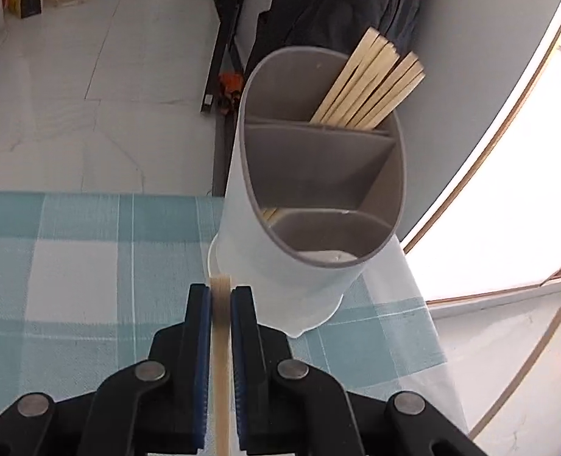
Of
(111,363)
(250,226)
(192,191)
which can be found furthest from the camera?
(192,191)

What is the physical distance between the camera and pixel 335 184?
0.253 meters

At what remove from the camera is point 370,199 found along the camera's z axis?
256 millimetres

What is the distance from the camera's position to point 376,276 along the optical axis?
1.157 feet

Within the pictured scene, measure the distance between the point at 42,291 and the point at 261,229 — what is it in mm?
176

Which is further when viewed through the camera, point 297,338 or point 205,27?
point 205,27

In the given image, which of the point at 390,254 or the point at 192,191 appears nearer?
the point at 390,254

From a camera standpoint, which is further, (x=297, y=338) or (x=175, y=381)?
(x=297, y=338)

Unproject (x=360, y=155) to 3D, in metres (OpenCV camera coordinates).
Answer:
(0.053, -0.046, 0.239)

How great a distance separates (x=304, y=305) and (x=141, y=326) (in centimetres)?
11.8

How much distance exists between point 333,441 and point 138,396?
0.040 m

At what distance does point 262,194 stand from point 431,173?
290mm

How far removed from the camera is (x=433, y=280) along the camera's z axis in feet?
2.167

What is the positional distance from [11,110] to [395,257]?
1.110m

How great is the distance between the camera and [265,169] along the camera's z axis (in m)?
0.228

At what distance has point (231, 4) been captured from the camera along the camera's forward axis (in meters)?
0.866

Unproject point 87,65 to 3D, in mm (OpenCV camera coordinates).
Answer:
(-674, -584, 1120)

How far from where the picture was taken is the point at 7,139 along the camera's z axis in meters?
0.808

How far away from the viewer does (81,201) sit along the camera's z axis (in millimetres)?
298

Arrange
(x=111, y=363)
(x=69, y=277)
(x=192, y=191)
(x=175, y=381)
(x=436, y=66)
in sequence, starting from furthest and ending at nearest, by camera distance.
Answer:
1. (x=192, y=191)
2. (x=436, y=66)
3. (x=69, y=277)
4. (x=111, y=363)
5. (x=175, y=381)

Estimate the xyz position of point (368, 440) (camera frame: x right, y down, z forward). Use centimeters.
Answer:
(2.0, 4.5, 6.9)

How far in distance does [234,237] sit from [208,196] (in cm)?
13.5

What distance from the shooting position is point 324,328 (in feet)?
0.984
